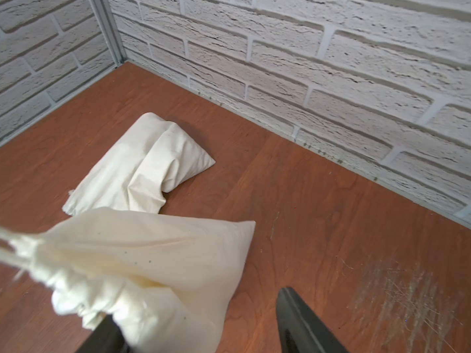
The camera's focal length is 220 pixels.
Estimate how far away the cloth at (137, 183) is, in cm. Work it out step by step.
Real span ≈ 13.4 cm
Edges: (105, 153), (161, 206)
Span in the image = √((161 - 105)² + (206 - 153)²) = 77 px
Distance from the camera = focal length × real span / span in the image = 220 × 13.4 / 77 = 38.3 cm
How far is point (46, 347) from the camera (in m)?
0.317
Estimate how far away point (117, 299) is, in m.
0.075
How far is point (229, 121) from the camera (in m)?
0.543
